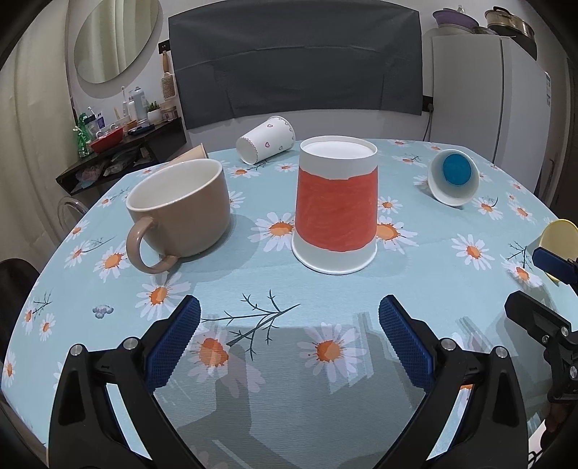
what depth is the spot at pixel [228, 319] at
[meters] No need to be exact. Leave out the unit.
0.15
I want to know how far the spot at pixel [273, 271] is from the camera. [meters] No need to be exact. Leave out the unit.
0.18
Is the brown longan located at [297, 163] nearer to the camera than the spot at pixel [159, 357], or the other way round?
not in this picture
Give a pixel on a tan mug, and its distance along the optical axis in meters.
[180, 209], 0.15 m
